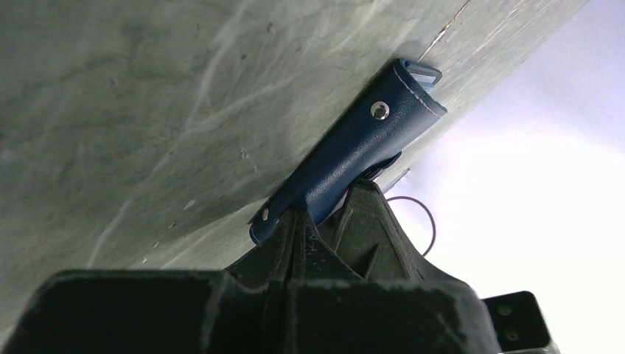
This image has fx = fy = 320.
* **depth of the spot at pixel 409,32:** 10.6 cm
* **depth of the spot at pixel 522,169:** 68.9 cm
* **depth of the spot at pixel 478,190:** 75.9 cm
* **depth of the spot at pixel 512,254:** 74.9 cm
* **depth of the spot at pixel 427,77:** 14.8 cm
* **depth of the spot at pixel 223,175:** 9.6 cm
